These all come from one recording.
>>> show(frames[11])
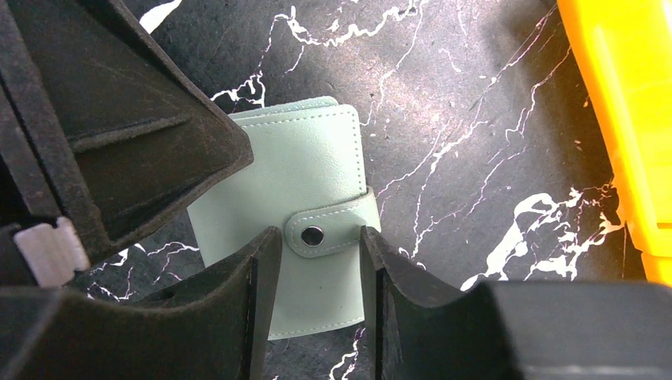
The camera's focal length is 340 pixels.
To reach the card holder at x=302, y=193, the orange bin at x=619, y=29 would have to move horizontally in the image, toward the left.
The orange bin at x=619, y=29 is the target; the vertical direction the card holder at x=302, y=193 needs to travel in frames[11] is up.
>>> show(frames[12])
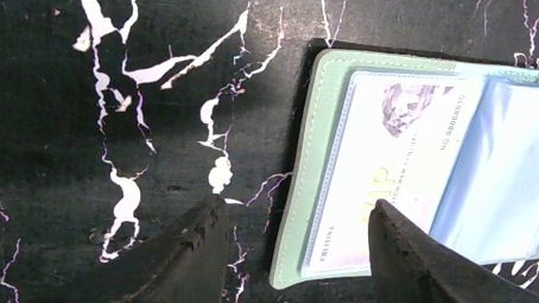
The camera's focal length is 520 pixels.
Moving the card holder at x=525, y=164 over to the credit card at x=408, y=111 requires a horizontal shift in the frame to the left.
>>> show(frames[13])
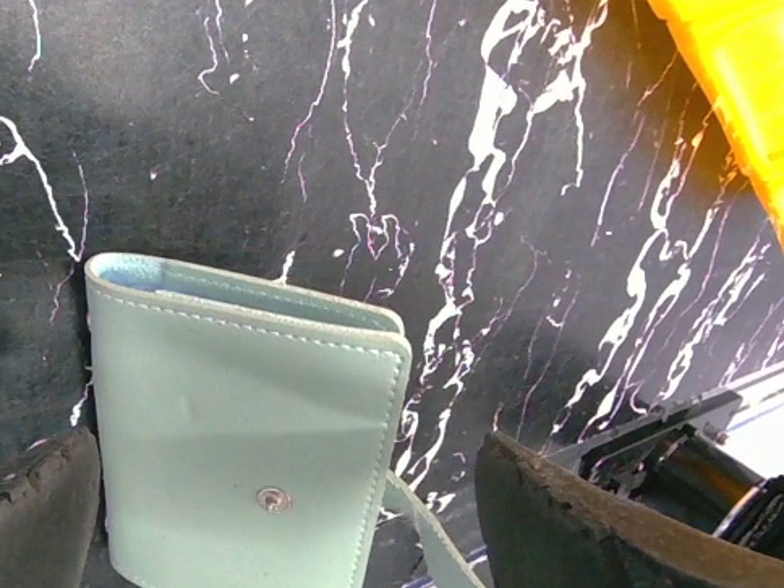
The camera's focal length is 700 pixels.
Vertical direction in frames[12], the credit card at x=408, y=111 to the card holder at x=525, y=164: down.
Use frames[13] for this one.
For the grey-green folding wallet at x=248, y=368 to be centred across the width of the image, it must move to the right.
